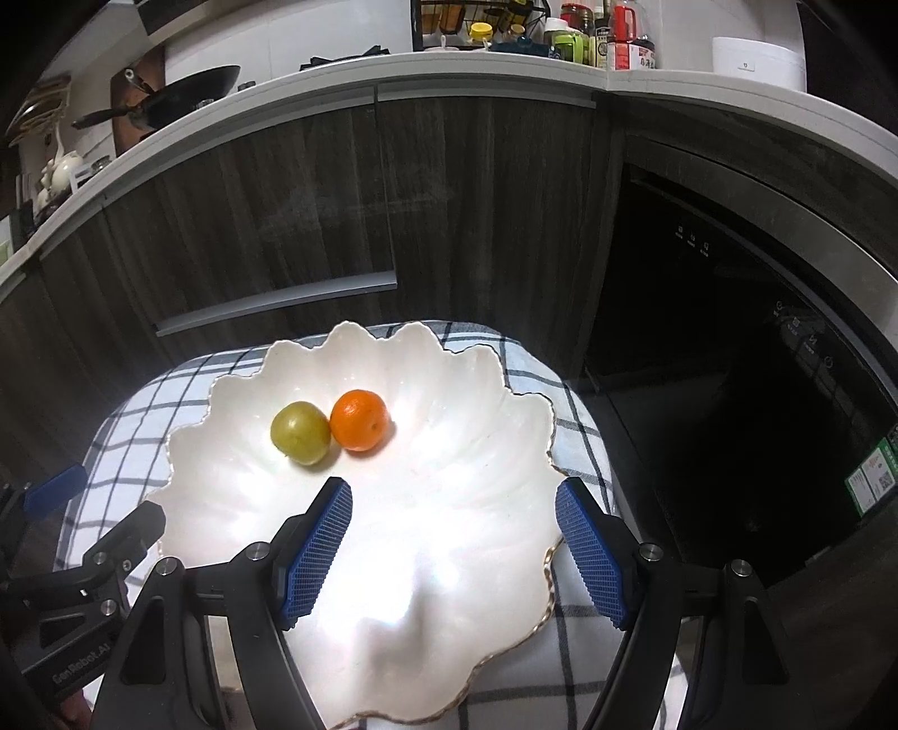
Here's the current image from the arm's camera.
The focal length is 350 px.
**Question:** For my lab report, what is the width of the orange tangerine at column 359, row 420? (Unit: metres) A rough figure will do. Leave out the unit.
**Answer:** 0.05

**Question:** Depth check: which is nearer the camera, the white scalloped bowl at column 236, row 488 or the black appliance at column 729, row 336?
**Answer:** white scalloped bowl

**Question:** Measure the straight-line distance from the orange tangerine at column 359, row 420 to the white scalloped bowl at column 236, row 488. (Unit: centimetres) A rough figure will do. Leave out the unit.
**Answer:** 12

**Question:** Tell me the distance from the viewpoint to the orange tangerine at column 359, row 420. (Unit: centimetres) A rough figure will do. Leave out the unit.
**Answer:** 24

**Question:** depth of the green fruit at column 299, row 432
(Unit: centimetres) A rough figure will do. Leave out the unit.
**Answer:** 24

